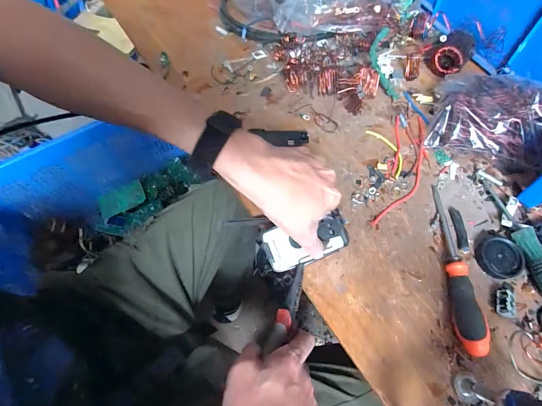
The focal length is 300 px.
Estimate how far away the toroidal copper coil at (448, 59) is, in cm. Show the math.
Edge pixels: (431, 62), (465, 62)
Real size across the view ≈ 5.7 cm
Size in the image = 465 - 431 = 34 px
Depth = focal length · real size / size in the image = 300 · 5.7 / 34 = 50.3 cm
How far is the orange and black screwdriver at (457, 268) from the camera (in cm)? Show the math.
Edge pixels: (431, 188), (487, 355)
Real size across the view ≈ 21.6 cm
Size in the image = √((487 - 431)² + (355 - 188)²) = 176 px
Depth = focal length · real size / size in the image = 300 · 21.6 / 176 = 36.8 cm
